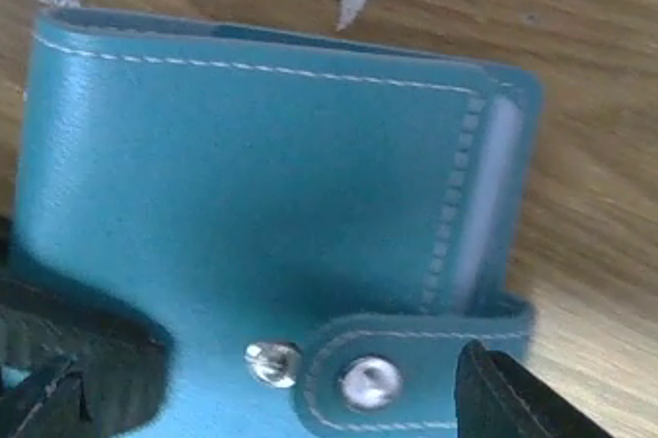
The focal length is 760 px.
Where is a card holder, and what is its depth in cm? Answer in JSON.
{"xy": [240, 185], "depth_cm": 10.9}
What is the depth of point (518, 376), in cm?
8.3
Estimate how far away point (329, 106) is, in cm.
10.7
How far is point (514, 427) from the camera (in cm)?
7.5
